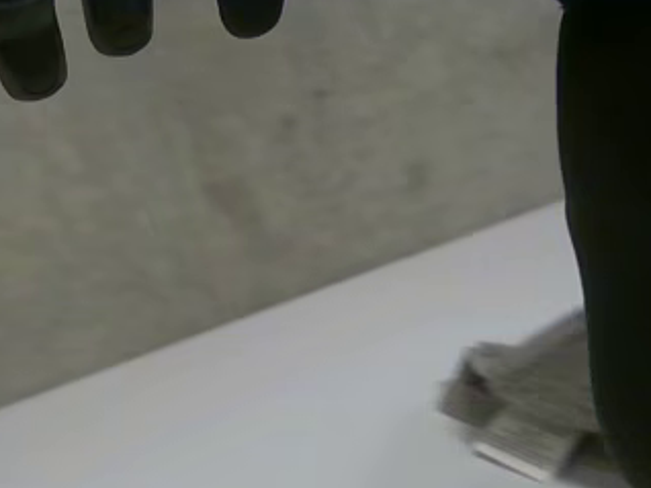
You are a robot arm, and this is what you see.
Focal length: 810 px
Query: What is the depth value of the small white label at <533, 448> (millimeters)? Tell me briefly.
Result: The small white label at <533, 448> has a depth from the camera of 411 millimeters.
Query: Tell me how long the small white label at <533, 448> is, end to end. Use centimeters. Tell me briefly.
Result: The actual length of the small white label at <533, 448> is close to 4.8 centimeters.
